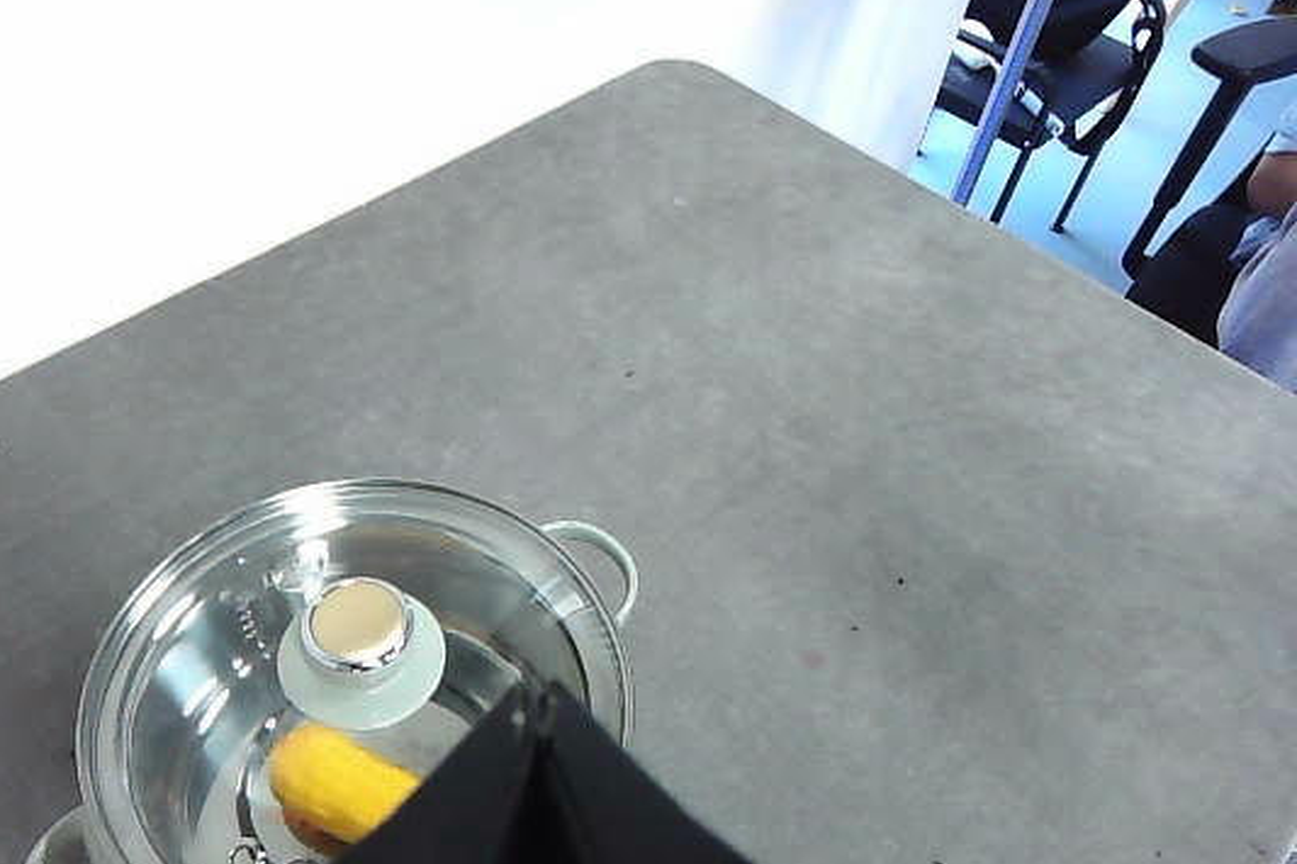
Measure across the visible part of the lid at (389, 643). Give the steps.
Actual size: about 24.2 cm
Edge pixels: (84, 797), (567, 555)
Size in pixels = sqrt((567 - 84)^2 + (797 - 555)^2) = 540 px
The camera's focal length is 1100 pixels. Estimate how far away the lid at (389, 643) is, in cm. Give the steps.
Depth = focal length * actual size / size in pixels = 1100 * 24.2 / 540 = 49.3 cm
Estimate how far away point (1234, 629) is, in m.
0.712
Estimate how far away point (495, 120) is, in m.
0.983
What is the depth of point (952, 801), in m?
0.626
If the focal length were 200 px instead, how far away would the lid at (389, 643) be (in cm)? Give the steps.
Depth = focal length * actual size / size in pixels = 200 * 24.2 / 540 = 9.0 cm
